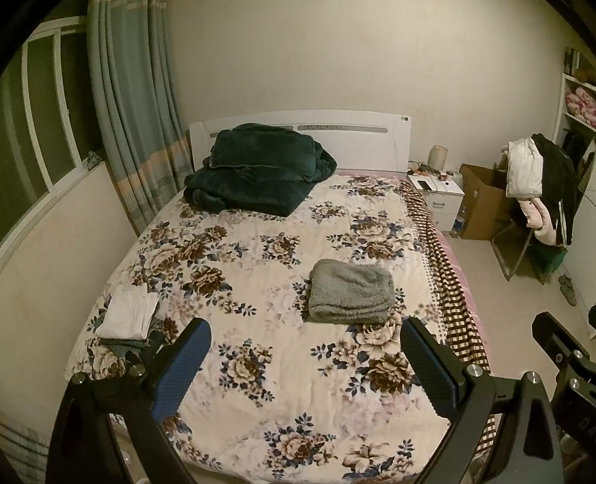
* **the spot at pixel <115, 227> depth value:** 1.25 m
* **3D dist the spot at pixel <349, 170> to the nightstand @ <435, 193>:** 0.69 m
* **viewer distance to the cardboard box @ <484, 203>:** 1.54 m
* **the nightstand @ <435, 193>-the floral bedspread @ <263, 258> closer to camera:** the floral bedspread
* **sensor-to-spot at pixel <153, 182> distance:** 1.50 m
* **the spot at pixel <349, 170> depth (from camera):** 1.78 m
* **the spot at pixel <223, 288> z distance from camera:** 0.94 m
